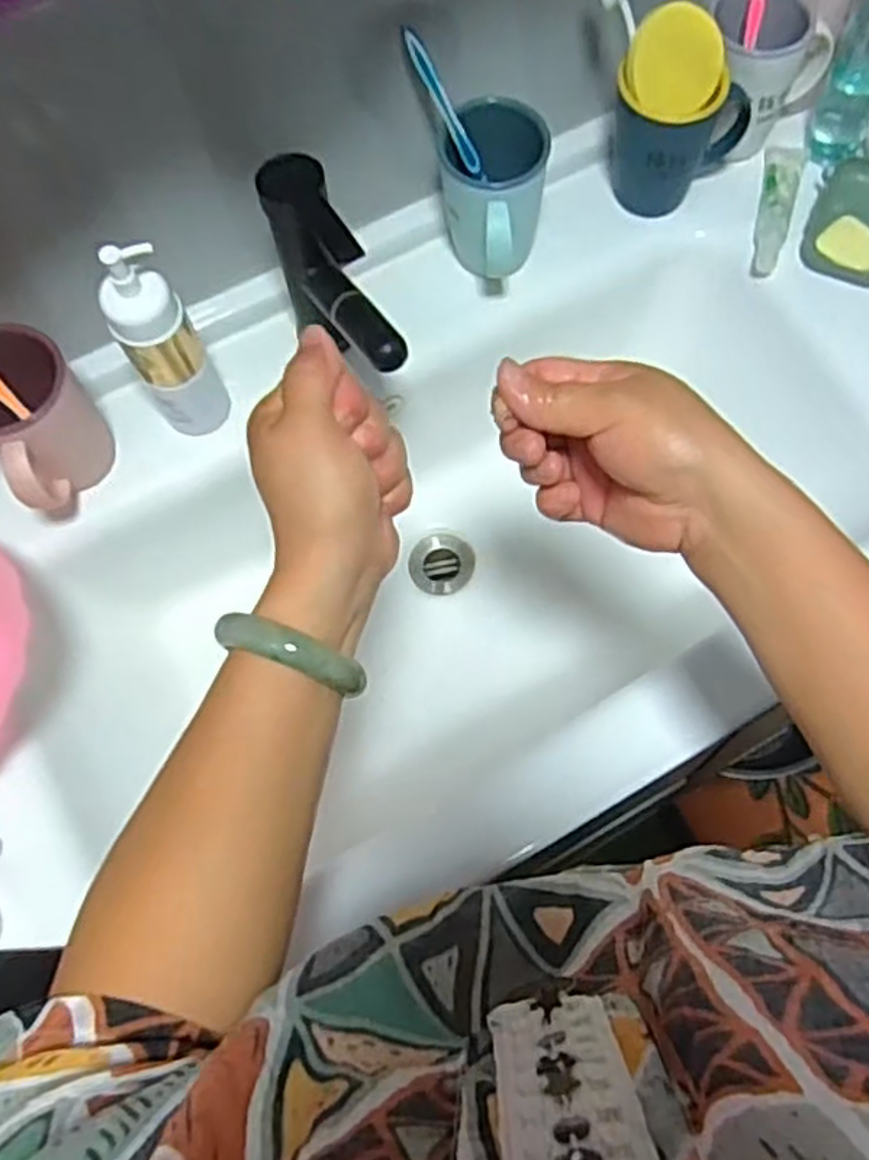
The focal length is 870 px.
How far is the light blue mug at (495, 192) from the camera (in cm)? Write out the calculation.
Edge pixels: (495, 98), (495, 282)
Real size ≈ 14.5 cm
Size in the image = 282 - 98 = 184 px
Distance from the camera = focal length * real size / size in the image = 870 * 14.5 / 184 = 68.6 cm
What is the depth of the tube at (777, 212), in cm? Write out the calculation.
Edge pixels: (786, 146), (767, 277)
Real size ≈ 11.5 cm
Size in the image = sqrt((786 - 767)^2 + (277 - 146)^2) = 132 px
Distance from the camera = focal length * real size / size in the image = 870 * 11.5 / 132 = 75.8 cm
